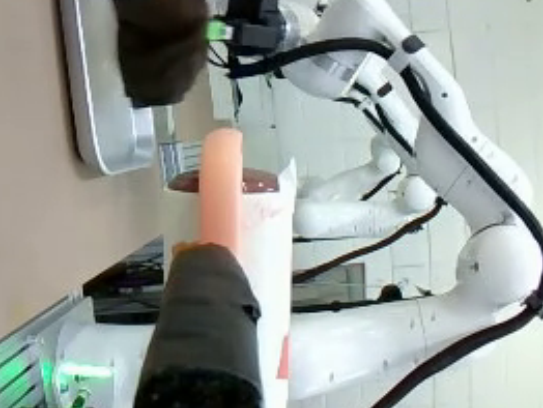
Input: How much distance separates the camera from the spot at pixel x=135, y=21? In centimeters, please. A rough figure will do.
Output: 87 centimeters.
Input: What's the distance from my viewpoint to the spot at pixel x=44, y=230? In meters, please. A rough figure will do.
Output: 0.72 meters.
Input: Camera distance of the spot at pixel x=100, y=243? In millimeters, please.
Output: 891 millimeters.
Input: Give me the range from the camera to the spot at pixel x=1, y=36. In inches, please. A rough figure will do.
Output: 26 inches.
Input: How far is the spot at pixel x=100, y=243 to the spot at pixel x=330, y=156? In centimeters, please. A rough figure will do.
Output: 314 centimeters.
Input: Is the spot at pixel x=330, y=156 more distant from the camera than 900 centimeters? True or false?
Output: False.
